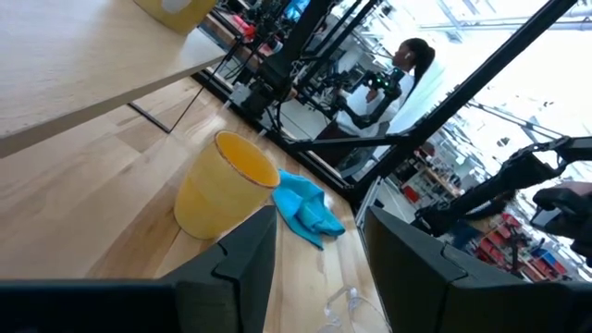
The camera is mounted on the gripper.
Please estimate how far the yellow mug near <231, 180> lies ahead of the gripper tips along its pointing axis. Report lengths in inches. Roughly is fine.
7 inches.
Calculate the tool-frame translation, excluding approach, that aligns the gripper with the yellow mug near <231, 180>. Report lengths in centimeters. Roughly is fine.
Left 8 centimeters and down 6 centimeters.
